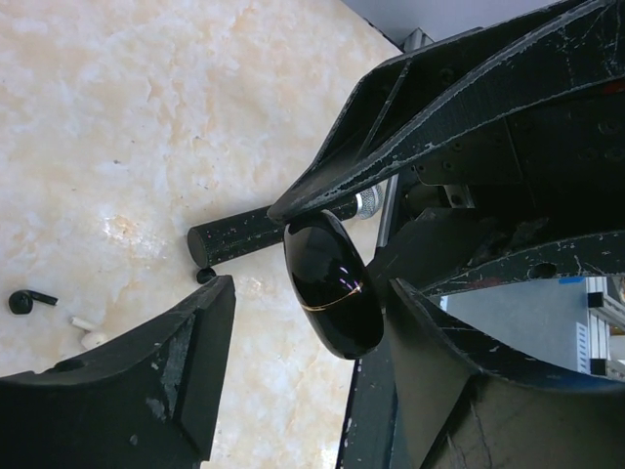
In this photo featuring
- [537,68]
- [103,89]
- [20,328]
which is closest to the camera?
[537,68]

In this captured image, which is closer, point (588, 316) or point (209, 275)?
point (209, 275)

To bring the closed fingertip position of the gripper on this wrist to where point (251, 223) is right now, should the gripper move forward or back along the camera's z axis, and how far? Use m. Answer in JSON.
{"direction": "forward", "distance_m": 0.248}

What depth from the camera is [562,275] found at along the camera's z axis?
0.500 ft

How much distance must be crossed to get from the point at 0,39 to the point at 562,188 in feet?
1.374

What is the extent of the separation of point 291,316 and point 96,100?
275mm

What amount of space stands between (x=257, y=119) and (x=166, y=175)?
128 millimetres

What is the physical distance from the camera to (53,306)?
0.319m

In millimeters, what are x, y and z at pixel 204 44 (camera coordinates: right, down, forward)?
(-116, -205, 451)

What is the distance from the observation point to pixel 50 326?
1.033 ft

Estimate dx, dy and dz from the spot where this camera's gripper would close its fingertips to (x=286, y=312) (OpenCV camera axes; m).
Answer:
(-0.025, 0.060, 0.285)

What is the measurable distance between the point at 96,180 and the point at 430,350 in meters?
0.347

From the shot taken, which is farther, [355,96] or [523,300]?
[523,300]

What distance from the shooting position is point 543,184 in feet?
0.524

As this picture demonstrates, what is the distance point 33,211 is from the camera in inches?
12.82

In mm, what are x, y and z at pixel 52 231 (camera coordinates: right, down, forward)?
(-207, -3, 330)

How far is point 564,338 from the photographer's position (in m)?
0.723

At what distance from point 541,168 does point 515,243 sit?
1.18 inches

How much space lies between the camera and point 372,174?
0.138 metres

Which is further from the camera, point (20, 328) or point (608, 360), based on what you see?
point (608, 360)

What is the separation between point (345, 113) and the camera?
172mm

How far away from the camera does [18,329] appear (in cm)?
30.4

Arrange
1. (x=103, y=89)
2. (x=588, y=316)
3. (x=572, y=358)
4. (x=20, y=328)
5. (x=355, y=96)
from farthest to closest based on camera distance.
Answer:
(x=588, y=316) → (x=572, y=358) → (x=103, y=89) → (x=20, y=328) → (x=355, y=96)

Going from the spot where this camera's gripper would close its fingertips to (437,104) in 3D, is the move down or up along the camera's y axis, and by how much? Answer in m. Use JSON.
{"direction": "up", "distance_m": 0.059}

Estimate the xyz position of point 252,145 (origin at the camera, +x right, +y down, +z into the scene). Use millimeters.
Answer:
(-65, -97, 457)

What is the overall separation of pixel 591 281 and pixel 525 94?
2.824 feet

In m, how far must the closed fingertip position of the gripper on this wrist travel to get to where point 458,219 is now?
0.079
